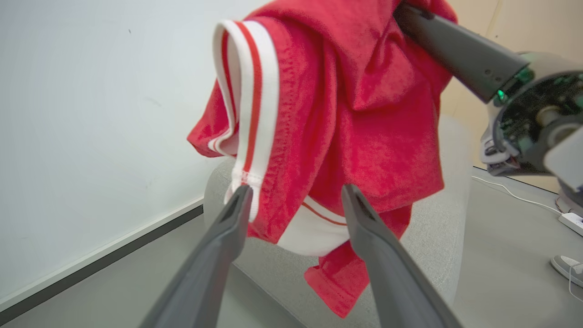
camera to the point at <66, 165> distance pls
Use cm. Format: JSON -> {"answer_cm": 47.5}
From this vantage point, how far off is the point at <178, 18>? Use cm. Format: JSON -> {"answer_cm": 54.1}
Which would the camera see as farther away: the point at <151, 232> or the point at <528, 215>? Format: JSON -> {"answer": "point at <528, 215>"}
